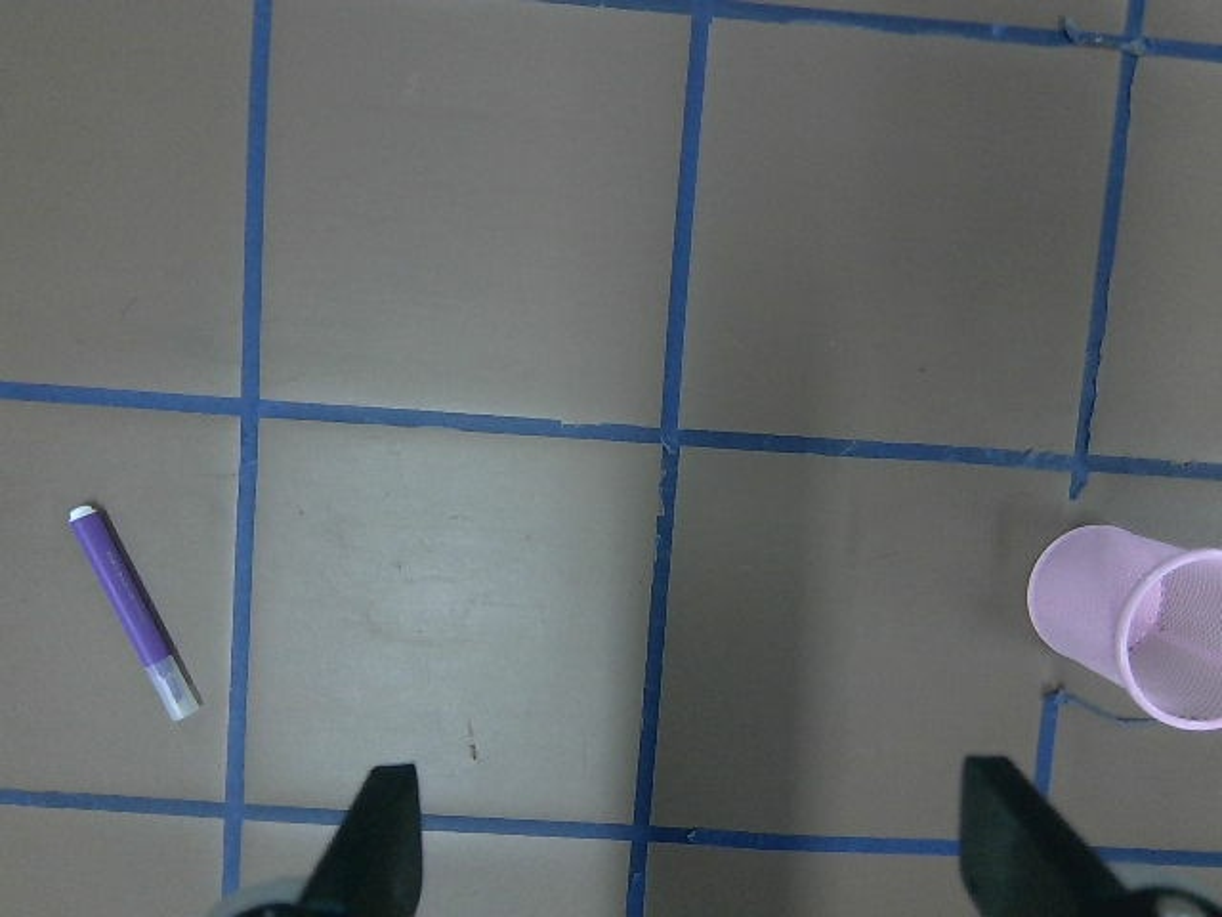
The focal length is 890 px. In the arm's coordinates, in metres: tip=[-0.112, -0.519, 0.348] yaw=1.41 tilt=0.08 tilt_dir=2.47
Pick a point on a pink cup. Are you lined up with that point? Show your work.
Pink cup: at (1127, 602)
Going straight down, the gripper lands at: (619, 533)
Offset right in the image ≈ 0.239 m
Offset up in the image ≈ -0.026 m
Image right, in the arm's axes = (cos(yaw), sin(yaw)) = (cos(1.41), sin(1.41)) = (0.160, 0.987)
Image up, in the arm's axes = (-sin(yaw), cos(yaw)) = (-0.987, 0.160)
Move = offset right · image right + offset up · image up = 0.239 · (0.160, 0.987) + (-0.026) · (-0.987, 0.160) = (0.064, 0.232) m
New position = tip + move = (-0.112, -0.519) + (0.064, 0.232) = (-0.048, -0.287) m
Length of the move = √(0.064² + 0.232²) = 0.241 m
Lined up (within 0.02 m)? 0.241 ≥ 0.02, so no
